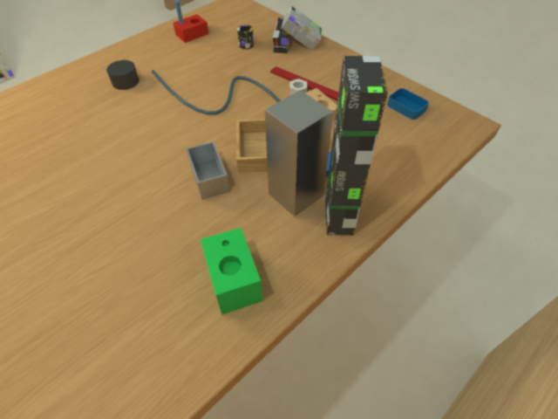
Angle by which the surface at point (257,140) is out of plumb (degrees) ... 90
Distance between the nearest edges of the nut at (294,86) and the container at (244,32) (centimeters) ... 16.7
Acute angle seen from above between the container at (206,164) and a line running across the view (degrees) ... 69
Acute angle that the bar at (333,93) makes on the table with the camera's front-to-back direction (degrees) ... 53
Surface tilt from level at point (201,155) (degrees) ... 90
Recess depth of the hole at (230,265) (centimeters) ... 1.4
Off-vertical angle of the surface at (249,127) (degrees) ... 0
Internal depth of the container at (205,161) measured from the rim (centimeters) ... 3.6
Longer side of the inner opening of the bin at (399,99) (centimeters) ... 6.0
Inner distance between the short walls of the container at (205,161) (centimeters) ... 7.2
